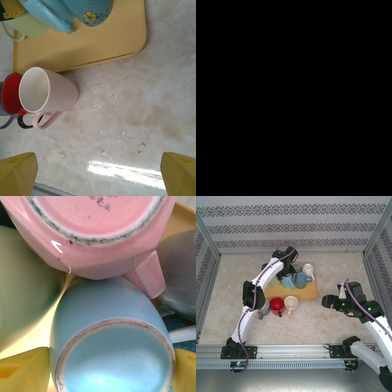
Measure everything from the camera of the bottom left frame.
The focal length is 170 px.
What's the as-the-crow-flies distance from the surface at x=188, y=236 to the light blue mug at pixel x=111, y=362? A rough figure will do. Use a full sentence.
The vector from the surface at x=188, y=236 to the light blue mug at pixel x=111, y=362 has a length of 4 inches.
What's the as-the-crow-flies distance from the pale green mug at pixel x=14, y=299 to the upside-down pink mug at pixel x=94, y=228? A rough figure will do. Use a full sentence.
Measured point to point, the pale green mug at pixel x=14, y=299 and the upside-down pink mug at pixel x=94, y=228 are 2 inches apart.
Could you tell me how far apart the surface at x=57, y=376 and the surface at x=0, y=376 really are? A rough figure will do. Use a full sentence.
The actual distance between the surface at x=57, y=376 and the surface at x=0, y=376 is close to 1 inch.
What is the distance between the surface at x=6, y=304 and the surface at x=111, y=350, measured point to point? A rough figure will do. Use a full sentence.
As the crow flies, the surface at x=6, y=304 to the surface at x=111, y=350 is 2 inches.
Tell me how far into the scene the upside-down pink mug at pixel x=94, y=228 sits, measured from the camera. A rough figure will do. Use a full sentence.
Relative to the camera, the upside-down pink mug at pixel x=94, y=228 sits at a depth of 2 inches.
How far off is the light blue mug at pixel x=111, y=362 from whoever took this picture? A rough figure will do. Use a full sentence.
The distance from the camera to the light blue mug at pixel x=111, y=362 is 3 inches.
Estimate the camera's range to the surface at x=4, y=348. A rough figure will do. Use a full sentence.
The distance between the lens and the surface at x=4, y=348 is 3 inches.
